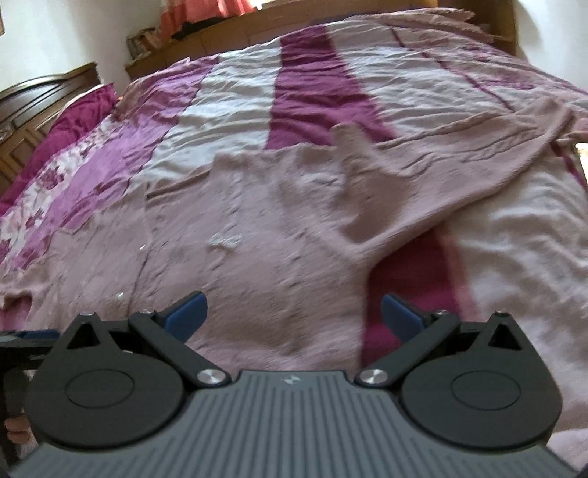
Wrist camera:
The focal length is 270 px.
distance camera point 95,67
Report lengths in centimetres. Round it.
Depth: 147 cm.
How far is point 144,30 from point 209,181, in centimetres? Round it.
Best guess: 280 cm.
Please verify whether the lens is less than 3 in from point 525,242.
no
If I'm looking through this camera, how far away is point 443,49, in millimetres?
It's 569 mm away.
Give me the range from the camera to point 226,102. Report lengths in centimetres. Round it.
Close to 65 cm.
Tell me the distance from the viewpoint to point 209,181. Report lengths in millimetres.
It's 358 mm away.
